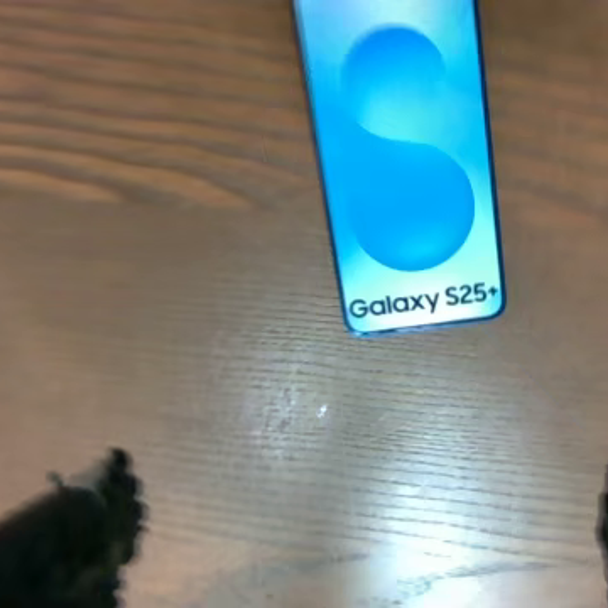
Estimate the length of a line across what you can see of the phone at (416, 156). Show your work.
Actual size ≈ 7.4 cm
Opposite edges: (320, 169), (491, 146)
Size in pixels = √((491 - 320)² + (169 - 146)²) = 173 px
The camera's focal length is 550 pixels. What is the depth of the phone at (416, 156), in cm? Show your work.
Depth = focal length × actual size / size in pixels = 550 × 7.4 / 173 = 23.5 cm
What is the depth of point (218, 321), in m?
0.263
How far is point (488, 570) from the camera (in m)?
0.294
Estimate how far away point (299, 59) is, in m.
0.235
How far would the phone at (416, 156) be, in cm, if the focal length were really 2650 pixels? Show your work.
Depth = focal length × actual size / size in pixels = 2650 × 7.4 / 173 = 113.4 cm
